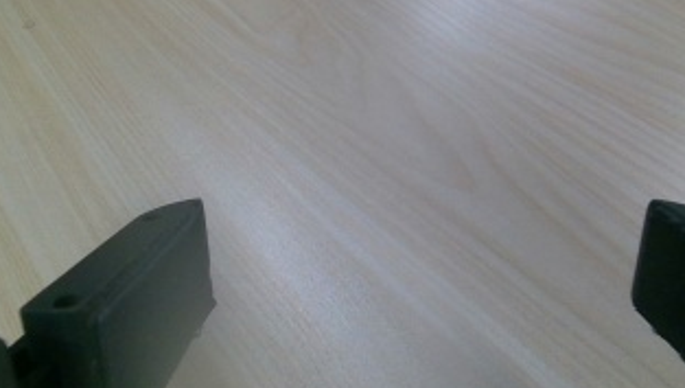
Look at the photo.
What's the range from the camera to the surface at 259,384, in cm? 13.6 centimetres.
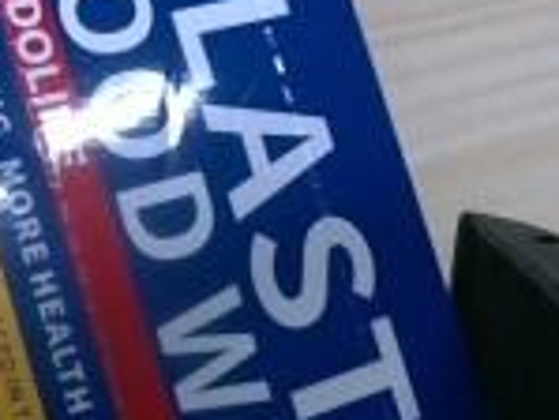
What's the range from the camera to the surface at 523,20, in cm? 16.7 centimetres.
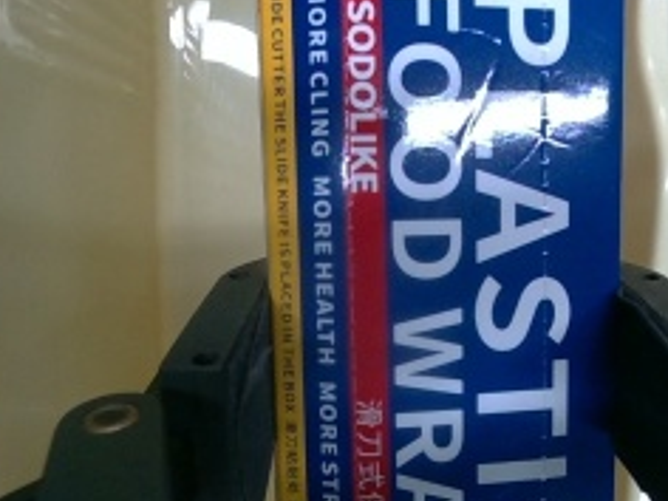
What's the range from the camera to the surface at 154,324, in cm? 26.8 centimetres.
